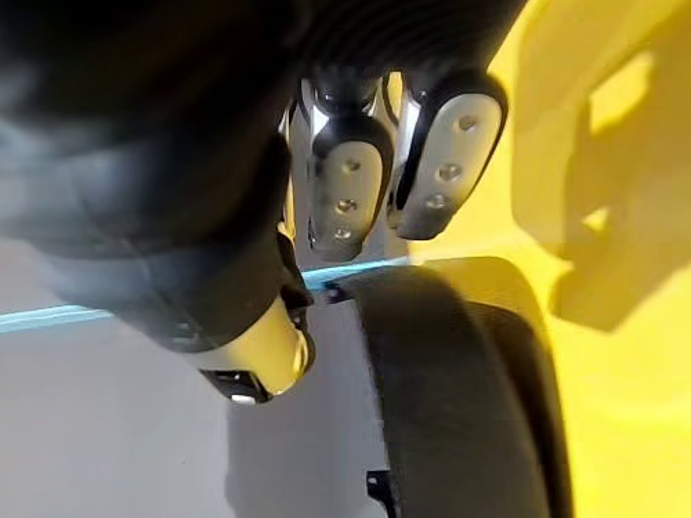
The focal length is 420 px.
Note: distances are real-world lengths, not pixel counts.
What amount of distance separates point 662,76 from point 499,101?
0.082 meters

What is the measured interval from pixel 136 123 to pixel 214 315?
0.040 meters

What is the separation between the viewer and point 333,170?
0.097 meters

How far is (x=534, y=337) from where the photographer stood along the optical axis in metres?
0.211

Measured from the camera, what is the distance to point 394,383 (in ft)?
0.592

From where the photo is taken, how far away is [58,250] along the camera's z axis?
57mm

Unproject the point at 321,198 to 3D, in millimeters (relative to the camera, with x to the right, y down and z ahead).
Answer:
(-6, -15, 106)

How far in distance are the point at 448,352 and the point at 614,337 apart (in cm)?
6.1

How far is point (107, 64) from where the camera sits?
39 mm

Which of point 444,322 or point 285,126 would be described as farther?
point 444,322

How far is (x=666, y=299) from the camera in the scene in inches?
5.47

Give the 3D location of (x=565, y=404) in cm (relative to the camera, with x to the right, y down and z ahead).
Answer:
(9.4, 6.3, 18.7)

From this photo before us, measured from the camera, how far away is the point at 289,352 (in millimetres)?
111

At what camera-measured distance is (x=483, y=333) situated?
201 mm

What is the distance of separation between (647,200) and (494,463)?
11.4 centimetres

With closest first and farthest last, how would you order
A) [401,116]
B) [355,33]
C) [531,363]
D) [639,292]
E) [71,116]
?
[71,116] → [355,33] → [401,116] → [639,292] → [531,363]

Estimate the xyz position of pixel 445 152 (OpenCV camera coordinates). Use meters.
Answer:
(0.023, -0.025, 0.103)

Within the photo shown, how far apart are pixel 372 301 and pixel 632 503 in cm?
12.3

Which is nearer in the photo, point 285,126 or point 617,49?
point 285,126

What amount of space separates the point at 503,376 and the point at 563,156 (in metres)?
0.097

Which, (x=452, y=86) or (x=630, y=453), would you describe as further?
(x=630, y=453)

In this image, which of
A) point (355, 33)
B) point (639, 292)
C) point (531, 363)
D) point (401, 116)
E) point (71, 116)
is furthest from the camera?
point (531, 363)

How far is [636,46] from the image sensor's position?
0.147m
